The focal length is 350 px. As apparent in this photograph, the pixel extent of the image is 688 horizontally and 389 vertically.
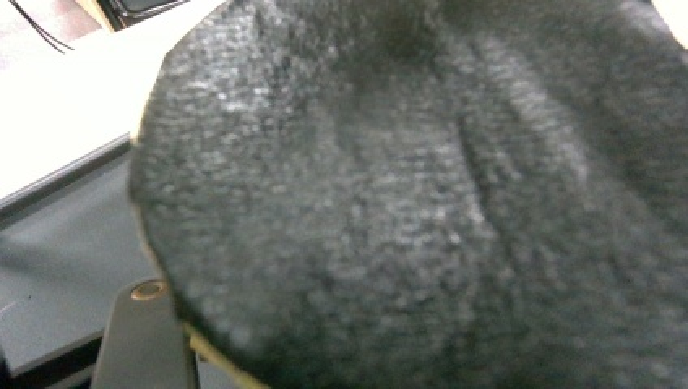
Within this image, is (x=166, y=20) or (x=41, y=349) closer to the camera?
(x=41, y=349)

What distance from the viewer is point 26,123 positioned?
0.213 metres

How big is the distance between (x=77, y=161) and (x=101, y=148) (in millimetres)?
13

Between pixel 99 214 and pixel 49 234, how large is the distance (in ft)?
0.076

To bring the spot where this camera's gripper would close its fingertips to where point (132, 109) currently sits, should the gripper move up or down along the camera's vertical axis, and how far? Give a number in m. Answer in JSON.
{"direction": "up", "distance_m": 0.062}

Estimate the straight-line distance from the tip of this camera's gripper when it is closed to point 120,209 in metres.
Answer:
0.137

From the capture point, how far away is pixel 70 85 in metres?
0.234

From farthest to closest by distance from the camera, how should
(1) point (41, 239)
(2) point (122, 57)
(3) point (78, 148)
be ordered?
1. (2) point (122, 57)
2. (3) point (78, 148)
3. (1) point (41, 239)

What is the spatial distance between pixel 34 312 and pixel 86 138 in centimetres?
10.6

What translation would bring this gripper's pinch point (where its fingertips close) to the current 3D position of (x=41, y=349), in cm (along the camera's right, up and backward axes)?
(-13.3, -5.5, -2.9)

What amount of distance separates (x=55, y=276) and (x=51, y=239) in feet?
0.069

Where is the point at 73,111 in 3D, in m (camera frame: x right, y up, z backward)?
(-0.172, 0.053, -0.222)

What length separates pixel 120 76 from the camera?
24.1cm

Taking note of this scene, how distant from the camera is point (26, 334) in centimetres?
14.5

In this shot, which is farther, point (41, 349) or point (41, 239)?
point (41, 239)

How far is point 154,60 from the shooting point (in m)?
0.252

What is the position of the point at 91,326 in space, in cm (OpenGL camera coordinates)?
(-10.6, -5.6, -14.7)

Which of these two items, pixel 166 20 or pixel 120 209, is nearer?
pixel 120 209

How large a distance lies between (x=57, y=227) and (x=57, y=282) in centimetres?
3.0

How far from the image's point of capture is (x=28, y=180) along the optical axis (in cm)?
19.2

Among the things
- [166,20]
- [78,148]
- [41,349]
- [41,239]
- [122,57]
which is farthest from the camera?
[166,20]

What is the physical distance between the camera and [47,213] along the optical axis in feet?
0.575

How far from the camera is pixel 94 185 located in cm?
18.4

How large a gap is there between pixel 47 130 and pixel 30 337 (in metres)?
0.129

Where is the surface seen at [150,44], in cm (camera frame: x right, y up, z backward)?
(-14.5, 11.2, -26.1)

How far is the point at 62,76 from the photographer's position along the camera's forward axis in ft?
0.779
